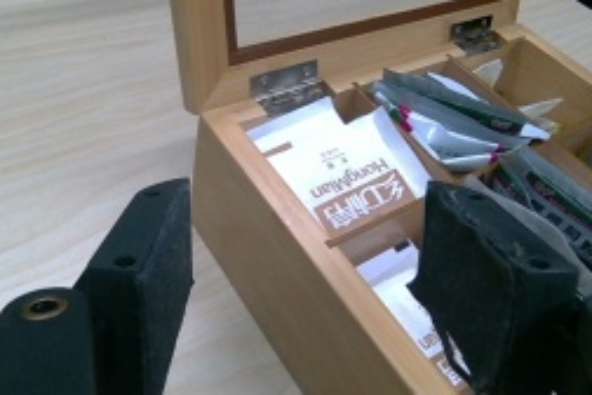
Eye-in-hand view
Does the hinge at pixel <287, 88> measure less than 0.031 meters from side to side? Yes
